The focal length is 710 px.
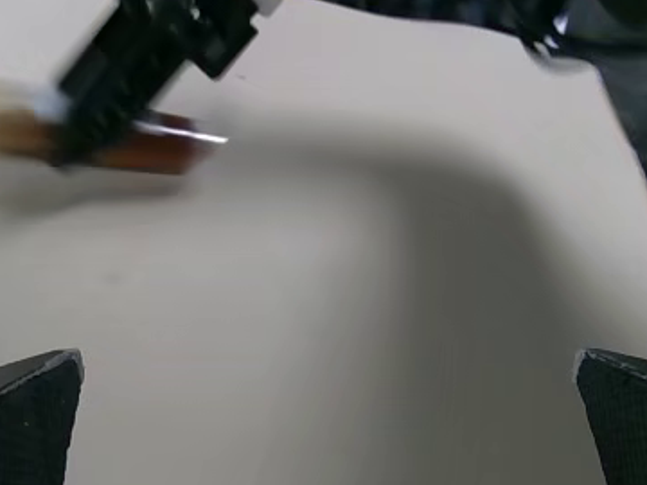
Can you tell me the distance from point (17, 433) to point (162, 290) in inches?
7.55

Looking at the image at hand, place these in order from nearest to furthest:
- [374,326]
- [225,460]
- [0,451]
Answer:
[0,451] < [225,460] < [374,326]

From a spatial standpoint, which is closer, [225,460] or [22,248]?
[225,460]

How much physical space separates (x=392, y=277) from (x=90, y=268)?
0.396ft

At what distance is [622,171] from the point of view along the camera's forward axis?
16.49 inches

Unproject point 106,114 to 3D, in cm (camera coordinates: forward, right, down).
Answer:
(29.3, -9.0, -5.3)

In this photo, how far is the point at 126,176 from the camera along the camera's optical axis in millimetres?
328

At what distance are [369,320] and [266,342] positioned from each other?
42 millimetres

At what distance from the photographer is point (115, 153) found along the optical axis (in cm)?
31.7

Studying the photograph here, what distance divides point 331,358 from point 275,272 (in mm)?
52

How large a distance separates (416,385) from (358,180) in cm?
14.5

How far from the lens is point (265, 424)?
215 mm

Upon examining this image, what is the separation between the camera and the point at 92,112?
0.29 meters

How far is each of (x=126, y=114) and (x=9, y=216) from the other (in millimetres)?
65

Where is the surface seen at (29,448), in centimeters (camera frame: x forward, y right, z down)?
(7.7, -3.4, 2.4)

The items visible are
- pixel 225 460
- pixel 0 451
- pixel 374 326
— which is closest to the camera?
pixel 0 451

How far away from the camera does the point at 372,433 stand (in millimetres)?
219

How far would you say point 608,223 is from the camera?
1.189ft

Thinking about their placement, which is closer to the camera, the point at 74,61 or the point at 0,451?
the point at 0,451

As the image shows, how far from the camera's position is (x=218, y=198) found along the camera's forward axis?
0.33 meters

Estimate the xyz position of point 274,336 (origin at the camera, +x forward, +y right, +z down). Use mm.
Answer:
(251, -18, 34)

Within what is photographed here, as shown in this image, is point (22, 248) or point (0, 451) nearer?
point (0, 451)

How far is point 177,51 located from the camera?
0.29 meters
